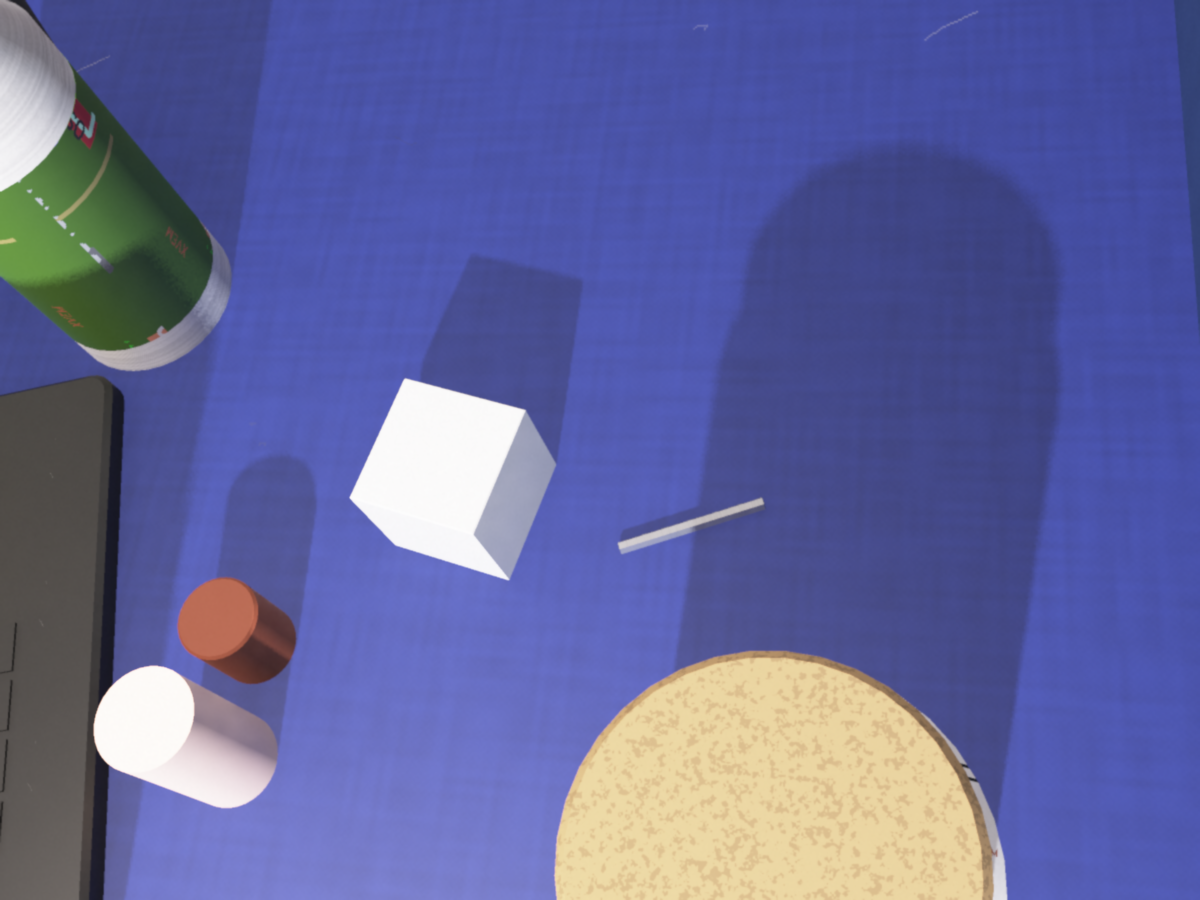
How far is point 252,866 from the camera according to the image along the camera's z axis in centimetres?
39.3

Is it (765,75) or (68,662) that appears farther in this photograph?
(765,75)

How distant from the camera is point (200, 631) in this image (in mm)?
394

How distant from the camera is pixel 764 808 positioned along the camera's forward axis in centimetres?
25.5

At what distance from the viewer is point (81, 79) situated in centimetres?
40.3

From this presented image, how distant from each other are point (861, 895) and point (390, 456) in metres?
0.201

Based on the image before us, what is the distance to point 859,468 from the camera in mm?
406

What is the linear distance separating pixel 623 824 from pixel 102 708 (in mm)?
175

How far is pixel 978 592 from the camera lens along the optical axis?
38.3 cm

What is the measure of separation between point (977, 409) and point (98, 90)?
36.9cm

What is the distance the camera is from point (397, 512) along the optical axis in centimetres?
38.6

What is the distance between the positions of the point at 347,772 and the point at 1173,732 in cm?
23.4

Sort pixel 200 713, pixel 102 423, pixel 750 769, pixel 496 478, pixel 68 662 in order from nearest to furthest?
1. pixel 750 769
2. pixel 200 713
3. pixel 496 478
4. pixel 68 662
5. pixel 102 423

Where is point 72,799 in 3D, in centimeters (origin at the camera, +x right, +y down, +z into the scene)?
(-15.8, 10.5, 40.0)

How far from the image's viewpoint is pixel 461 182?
48.2 cm

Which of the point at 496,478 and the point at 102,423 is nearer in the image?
the point at 496,478

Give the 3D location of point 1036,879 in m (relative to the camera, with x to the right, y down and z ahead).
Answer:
(0.114, 0.113, 0.349)
